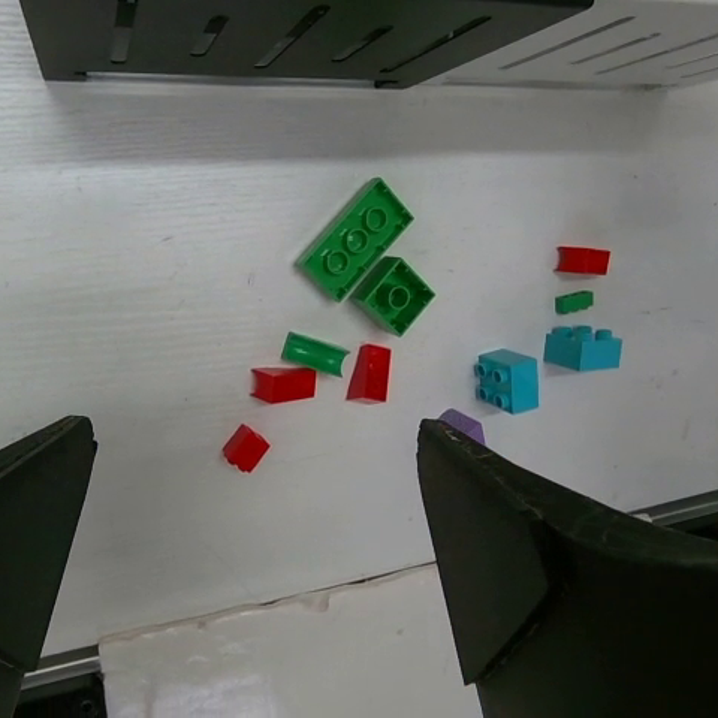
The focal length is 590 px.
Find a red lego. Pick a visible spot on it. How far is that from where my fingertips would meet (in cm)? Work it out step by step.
Where the fingertips would meet: at (251, 430), depth ≈ 14.9 cm
Red lego: at (371, 370), depth ≈ 33.9 cm
Forward = object depth - fingertip depth = 33.9 - 14.9 = 19.0 cm
Right of the fingertips ≈ 6.2 cm
Down from the fingertips ≈ -1.4 cm
Straight-line distance = √(forward² + right² + down²) = √(19.0² + 6.2² + (-1.4)²) = 20.0 cm
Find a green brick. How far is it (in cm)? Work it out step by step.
Location: (376, 217)
Edge pixels: (315, 284), (394, 196)
Size in the image = √((394 - 315)² + (284 - 196)²) = 118 px
Real size ≈ 6.7 cm
Depth = focal length × real size / size in the image = 590 × 6.7 / 118 = 33.5 cm
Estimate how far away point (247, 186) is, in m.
0.308
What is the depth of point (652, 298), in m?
0.407
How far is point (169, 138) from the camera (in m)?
0.292
